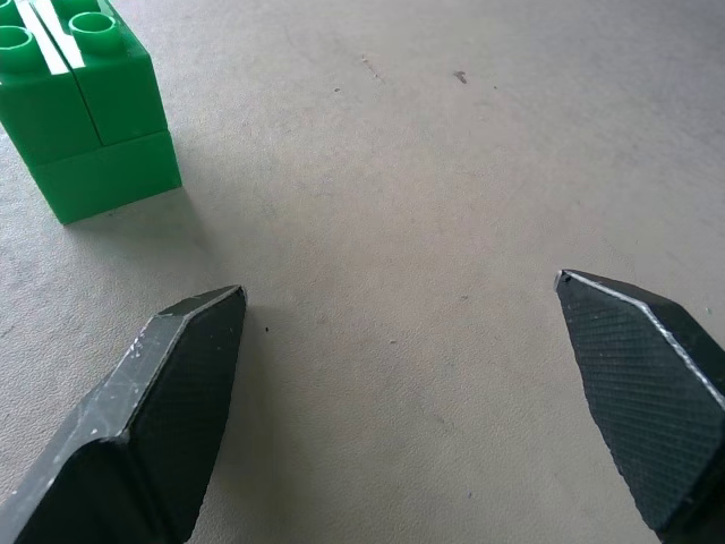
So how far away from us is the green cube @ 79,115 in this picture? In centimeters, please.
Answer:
9.6 centimeters
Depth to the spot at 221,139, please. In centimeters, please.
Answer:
13.8 centimeters
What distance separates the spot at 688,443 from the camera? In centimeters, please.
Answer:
6.1 centimeters
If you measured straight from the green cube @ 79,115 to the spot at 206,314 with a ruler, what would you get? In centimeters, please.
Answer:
5.7 centimeters
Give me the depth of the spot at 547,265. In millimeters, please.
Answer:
125 millimeters
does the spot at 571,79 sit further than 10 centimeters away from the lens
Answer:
yes
